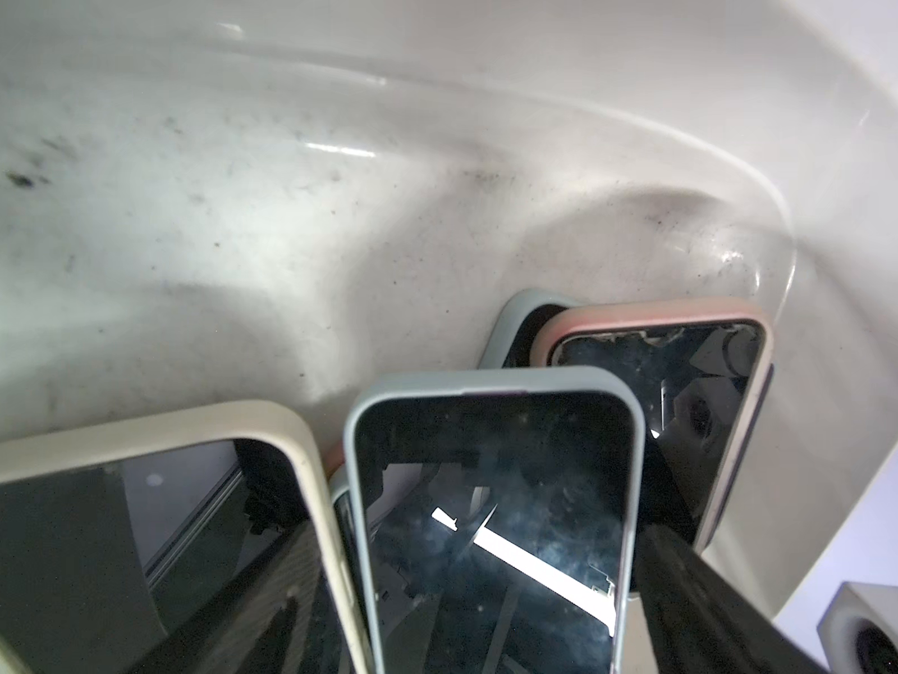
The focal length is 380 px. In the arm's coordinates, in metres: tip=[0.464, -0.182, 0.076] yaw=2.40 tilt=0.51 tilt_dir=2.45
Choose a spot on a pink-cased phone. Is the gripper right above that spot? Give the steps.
Pink-cased phone: pixel (688, 352)
Where the gripper would land: (477, 533)
Error right in the picture ≈ 0.078 m
Error up in the picture ≈ 0.028 m
Picture right, in the arm's axes = (cos(yaw), sin(yaw)) = (cos(2.40), sin(2.40)) = (-0.737, 0.675)
Picture up, in the arm's axes = (-sin(yaw), cos(yaw)) = (-0.675, -0.737)
Move = error right · picture right + error up · picture up = 0.078 · (-0.737, 0.675) + 0.028 · (-0.675, -0.737) = (-0.076, 0.032) m
New position = tip + move = (0.464, -0.182) + (-0.076, 0.032) = (0.388, -0.150) m
Length of the move = √((-0.076)² + 0.032²) = 0.082 m
Lined up (within 0.02 m)? 0.082 ≥ 0.02, so no
